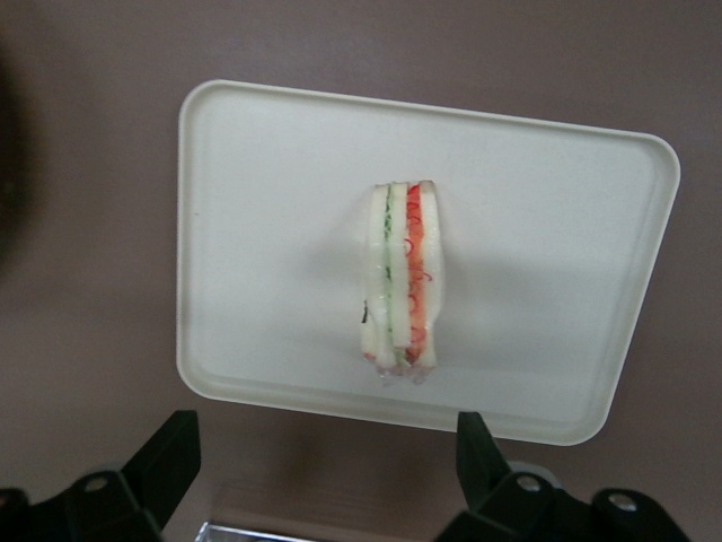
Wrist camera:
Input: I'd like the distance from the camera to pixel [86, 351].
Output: Approx. 0.398 metres
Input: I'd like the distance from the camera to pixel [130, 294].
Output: Approx. 0.381 metres
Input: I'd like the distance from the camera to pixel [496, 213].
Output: Approx. 0.346 metres
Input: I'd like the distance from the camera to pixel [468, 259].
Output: Approx. 0.356 metres
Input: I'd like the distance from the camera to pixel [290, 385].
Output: Approx. 0.395 metres
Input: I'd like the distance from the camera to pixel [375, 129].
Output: Approx. 0.334 metres
